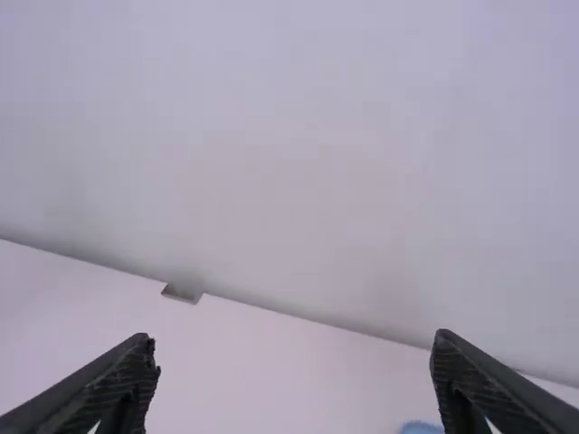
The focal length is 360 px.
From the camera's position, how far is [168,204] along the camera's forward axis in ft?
1.873

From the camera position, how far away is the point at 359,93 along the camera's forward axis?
1.446 feet

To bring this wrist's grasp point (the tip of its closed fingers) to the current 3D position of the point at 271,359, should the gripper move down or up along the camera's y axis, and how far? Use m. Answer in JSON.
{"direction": "down", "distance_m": 0.170}

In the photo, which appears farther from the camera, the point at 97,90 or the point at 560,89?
the point at 97,90

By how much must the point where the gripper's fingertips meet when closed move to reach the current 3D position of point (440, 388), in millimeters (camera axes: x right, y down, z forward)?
(37, 8, -6)

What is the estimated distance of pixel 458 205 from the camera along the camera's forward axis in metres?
0.482

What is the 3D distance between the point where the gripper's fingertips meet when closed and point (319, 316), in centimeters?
54.4

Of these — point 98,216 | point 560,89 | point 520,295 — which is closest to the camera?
point 560,89

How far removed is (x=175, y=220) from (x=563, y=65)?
0.554 m

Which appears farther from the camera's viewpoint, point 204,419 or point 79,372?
point 204,419

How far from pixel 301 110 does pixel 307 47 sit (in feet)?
0.247

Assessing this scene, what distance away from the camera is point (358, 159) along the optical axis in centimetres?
47.9

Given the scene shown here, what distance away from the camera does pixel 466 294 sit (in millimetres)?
545

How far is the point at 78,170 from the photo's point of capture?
0.573 metres

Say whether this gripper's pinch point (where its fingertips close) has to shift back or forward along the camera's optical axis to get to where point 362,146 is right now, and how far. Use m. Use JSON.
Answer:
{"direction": "forward", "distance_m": 0.375}

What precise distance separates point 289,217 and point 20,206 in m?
0.495

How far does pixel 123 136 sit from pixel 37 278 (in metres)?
0.282

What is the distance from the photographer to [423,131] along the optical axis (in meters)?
0.447

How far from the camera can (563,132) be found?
418 mm

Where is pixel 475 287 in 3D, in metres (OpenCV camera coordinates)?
(0.281, 0.102, 0.537)

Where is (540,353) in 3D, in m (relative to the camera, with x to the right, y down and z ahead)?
(0.407, 0.216, 0.572)

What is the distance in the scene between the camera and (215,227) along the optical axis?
0.574 metres

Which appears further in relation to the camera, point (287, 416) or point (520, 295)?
point (520, 295)

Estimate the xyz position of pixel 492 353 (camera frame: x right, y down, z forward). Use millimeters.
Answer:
(339, 222, 590)

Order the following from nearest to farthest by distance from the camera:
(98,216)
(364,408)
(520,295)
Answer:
(364,408) < (520,295) < (98,216)

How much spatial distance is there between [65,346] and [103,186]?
0.248 meters

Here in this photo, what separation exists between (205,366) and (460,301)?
398 millimetres
